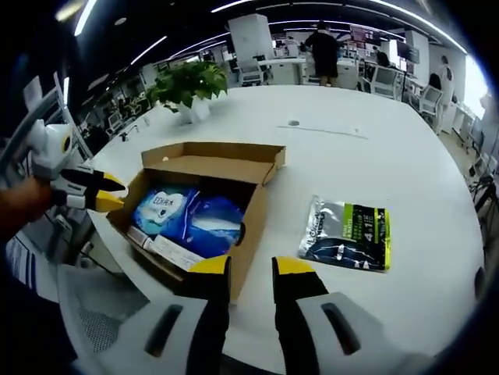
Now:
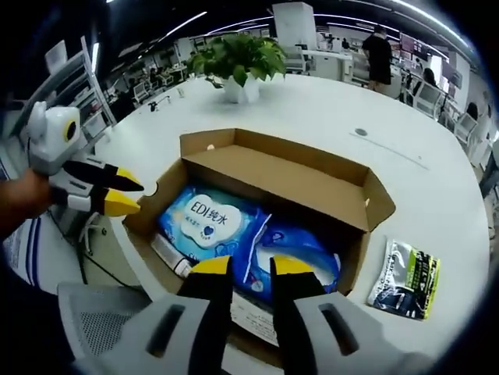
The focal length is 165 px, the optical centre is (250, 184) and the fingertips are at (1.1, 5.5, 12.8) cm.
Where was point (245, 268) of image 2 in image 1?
[183, 229]
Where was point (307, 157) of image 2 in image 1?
[235, 151]
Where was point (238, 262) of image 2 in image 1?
[179, 227]
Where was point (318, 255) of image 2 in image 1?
[231, 213]
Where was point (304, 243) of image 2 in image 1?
[222, 206]
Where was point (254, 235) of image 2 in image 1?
[189, 206]
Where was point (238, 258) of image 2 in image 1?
[180, 224]
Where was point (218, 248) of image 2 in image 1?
[169, 222]
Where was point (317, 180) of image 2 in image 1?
[238, 165]
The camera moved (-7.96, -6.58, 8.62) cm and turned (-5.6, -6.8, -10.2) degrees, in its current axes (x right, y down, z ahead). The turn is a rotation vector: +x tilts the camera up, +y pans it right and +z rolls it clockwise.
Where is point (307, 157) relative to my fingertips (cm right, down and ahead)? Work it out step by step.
Same point in image 1: (235, 151)
Lens distortion: too large to triangulate
Depth by eye ≈ 29.8 cm
Right of the camera ≈ 11.0 cm
Down from the camera ≈ -5.2 cm
Offset = (right, down, depth) - fingertips = (11.0, -5.2, 29.8) - (1.1, 5.5, 12.8) = (9.9, -10.7, 17.0) cm
Would the fingertips close on that exact spot? no
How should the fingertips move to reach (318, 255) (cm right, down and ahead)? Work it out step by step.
Same point in image 1: (231, 213)
Lens distortion: too large to triangulate
Depth by eye ≈ 16.0 cm
Right of the camera ≈ 7.6 cm
Down from the camera ≈ 8.0 cm
Offset = (right, down, depth) - fingertips = (7.6, 8.0, 16.0) - (1.1, 5.5, 12.8) = (6.5, 2.5, 3.2) cm
Would the fingertips close on that exact spot? no
